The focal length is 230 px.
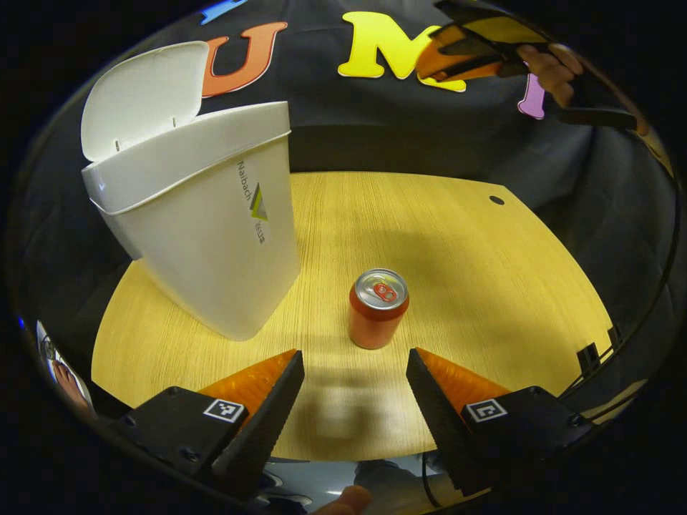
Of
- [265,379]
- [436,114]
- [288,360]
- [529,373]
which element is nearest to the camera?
[265,379]

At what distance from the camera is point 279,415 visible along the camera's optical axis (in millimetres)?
83

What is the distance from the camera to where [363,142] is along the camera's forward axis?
54.0 cm

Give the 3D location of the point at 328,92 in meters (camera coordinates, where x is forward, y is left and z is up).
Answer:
(0.421, 0.048, 0.458)

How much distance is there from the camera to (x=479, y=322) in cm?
28.0

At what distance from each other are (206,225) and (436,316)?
299 millimetres

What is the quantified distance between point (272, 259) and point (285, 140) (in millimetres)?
151

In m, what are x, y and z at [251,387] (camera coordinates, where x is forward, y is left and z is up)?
(0.090, 0.047, -0.072)

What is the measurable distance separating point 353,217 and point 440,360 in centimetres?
39.4

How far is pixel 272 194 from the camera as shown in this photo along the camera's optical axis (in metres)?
0.218

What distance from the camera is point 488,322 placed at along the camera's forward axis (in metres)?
0.277

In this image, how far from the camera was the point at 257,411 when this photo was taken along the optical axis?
2.76 inches

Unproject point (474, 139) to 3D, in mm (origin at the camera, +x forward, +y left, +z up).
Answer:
(518, -381, 406)

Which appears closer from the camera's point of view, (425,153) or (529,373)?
(529,373)

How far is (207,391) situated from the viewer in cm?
7.8

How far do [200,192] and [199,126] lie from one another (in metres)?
0.054

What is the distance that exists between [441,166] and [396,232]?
37.5 cm

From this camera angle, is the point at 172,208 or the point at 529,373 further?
the point at 529,373

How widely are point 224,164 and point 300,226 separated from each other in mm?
303

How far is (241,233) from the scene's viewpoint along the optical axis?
0.193 m

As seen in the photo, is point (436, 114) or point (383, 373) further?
point (436, 114)

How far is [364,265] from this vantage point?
36.7 cm

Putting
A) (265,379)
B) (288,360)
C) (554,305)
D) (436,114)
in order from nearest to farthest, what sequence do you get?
1. (265,379)
2. (288,360)
3. (554,305)
4. (436,114)
